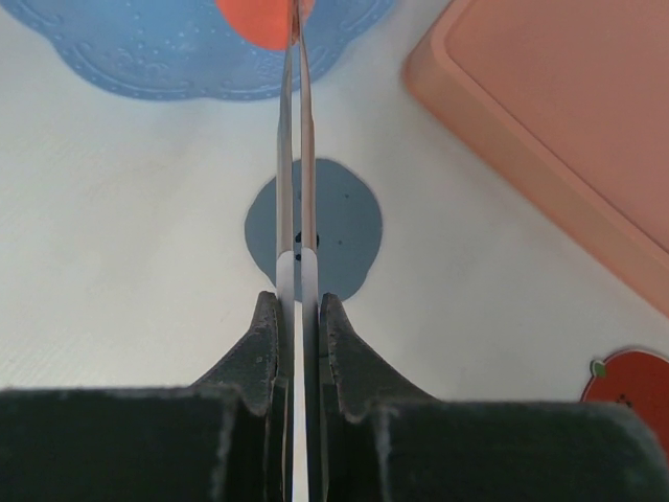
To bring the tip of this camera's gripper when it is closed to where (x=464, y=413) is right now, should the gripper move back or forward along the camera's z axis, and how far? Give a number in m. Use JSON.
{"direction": "back", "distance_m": 0.115}

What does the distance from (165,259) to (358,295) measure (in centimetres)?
11.7

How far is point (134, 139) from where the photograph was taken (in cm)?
26.7

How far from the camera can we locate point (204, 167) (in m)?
0.27

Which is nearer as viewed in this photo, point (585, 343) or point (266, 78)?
point (266, 78)

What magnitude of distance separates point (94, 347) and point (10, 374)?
0.05 metres

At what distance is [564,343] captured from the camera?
0.963 feet

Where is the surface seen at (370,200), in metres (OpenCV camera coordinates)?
(0.022, -0.032, 0.284)

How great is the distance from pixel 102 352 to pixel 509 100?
0.29 metres

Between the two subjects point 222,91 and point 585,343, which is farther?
point 585,343

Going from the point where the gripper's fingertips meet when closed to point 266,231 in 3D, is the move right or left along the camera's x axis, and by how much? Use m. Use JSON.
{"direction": "left", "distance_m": 0.033}

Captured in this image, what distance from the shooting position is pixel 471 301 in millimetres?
287

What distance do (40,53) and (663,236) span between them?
15.94 inches

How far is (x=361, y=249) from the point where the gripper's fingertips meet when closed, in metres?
0.13

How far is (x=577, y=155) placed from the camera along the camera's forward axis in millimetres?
292

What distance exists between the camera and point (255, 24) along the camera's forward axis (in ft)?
0.77

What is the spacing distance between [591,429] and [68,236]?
28.3cm

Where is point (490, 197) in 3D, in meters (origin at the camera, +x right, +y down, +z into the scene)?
(0.101, -0.035, 0.297)

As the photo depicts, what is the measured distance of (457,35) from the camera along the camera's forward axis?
286 mm

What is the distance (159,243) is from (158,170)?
0.144 feet

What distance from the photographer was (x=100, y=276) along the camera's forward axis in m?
0.26

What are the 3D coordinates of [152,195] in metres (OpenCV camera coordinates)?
(-0.110, -0.034, 0.265)

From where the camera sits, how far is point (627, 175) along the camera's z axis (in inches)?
11.65

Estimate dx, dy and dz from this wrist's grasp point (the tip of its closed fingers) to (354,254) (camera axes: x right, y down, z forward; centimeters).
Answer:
(2.1, -1.5, 12.9)

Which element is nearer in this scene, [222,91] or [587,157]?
[222,91]
